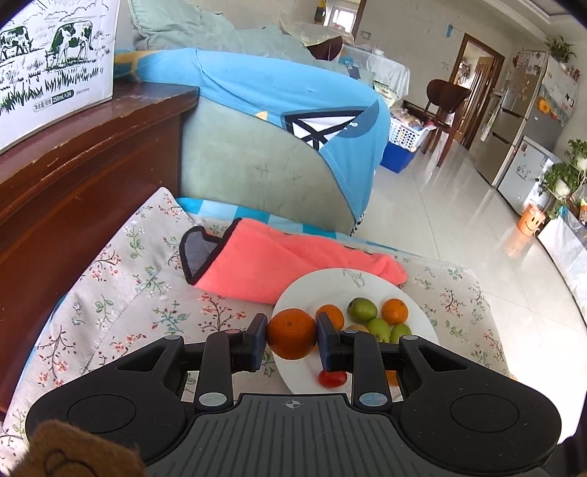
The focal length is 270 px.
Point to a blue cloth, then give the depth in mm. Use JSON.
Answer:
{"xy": [278, 84], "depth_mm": 326}

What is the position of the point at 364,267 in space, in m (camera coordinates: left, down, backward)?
(-0.095, 0.018, -0.364)

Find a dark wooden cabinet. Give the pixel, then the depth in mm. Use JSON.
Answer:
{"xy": [81, 166], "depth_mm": 192}

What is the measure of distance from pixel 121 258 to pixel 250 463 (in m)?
0.295

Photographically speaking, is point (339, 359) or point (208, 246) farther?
point (208, 246)

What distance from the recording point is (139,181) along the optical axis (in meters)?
0.312

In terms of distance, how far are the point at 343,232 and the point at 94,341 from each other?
0.402 m

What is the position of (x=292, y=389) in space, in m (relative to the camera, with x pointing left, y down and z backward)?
(0.001, 0.118, -0.219)

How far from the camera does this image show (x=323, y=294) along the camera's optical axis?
1.041ft

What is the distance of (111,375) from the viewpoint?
0.062 m

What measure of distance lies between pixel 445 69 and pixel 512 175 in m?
2.455

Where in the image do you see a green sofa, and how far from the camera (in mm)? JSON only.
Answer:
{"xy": [256, 161], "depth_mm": 406}

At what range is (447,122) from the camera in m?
2.086

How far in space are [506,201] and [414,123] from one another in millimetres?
1675

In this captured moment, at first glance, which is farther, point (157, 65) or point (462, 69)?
point (462, 69)

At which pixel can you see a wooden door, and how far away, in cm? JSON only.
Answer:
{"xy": [477, 69], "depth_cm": 320.2}

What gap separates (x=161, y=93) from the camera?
0.288 meters

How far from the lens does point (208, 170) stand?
0.427 metres

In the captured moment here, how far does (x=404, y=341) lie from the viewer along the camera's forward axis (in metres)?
0.093

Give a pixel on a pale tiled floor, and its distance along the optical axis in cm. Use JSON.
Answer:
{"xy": [433, 206], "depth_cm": 146.6}

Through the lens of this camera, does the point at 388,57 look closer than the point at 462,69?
Yes

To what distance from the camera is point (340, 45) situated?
1569 millimetres

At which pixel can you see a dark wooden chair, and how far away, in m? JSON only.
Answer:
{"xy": [445, 99], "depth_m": 1.917}
